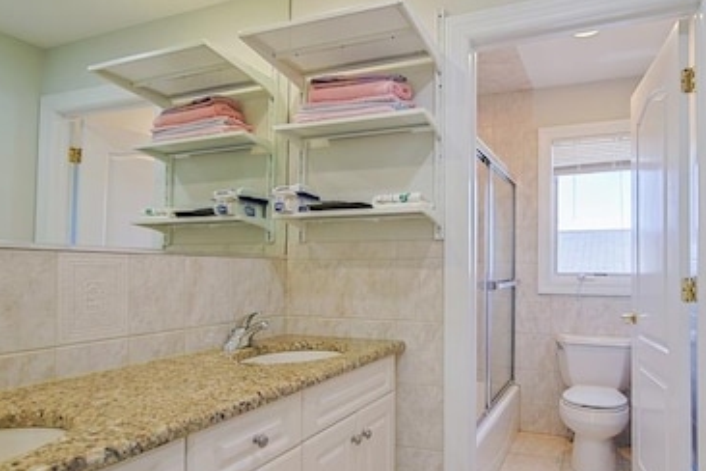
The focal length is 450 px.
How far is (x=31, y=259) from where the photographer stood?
4.05ft

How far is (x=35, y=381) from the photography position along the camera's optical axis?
3.97 ft

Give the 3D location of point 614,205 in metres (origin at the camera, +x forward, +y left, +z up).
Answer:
(2.94, -1.81, 0.20)

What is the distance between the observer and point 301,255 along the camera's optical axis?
2.08 meters

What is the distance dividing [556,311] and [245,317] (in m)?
2.22

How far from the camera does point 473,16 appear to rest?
179 centimetres

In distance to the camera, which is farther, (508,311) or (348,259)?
(508,311)

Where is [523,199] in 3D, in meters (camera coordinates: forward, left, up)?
(3.23, -1.28, 0.26)

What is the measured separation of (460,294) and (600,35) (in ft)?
6.14

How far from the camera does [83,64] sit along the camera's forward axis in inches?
55.7

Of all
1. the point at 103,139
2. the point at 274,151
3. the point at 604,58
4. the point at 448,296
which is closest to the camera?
the point at 103,139

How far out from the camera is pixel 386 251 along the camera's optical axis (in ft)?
6.23

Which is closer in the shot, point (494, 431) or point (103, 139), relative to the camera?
point (103, 139)

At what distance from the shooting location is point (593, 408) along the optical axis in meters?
2.28

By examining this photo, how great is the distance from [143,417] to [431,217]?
1.13 m

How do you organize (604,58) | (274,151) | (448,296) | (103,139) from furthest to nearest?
(604,58) → (274,151) → (448,296) → (103,139)

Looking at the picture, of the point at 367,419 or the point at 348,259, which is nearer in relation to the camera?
the point at 367,419

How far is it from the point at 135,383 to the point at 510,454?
93.3 inches

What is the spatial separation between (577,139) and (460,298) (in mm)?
2002

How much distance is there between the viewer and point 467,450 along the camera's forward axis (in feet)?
5.57

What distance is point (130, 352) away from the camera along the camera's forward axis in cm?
144

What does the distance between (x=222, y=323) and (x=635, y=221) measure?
81.1 inches

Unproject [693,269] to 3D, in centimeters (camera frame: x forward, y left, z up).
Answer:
(145, -120, -12)
